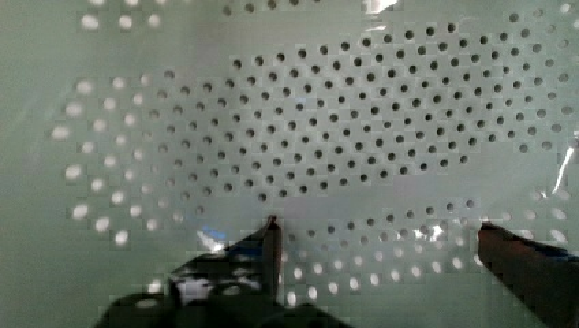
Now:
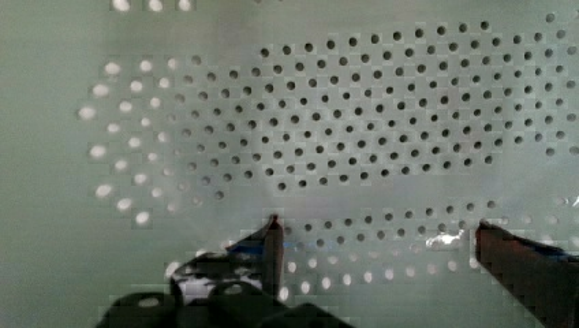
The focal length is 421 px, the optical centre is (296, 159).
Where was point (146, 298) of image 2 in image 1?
on the gripper
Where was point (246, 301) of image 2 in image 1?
on the gripper
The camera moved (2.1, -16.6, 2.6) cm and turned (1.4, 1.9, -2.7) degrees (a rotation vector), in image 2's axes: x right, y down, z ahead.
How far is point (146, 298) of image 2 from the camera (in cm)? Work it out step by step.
Match in image 1: it moves with the camera, so can't triangulate
Estimated depth ≈ 9.9 cm
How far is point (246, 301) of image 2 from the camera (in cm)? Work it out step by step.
Match in image 1: it moves with the camera, so can't triangulate
Estimated depth ≈ 9.9 cm
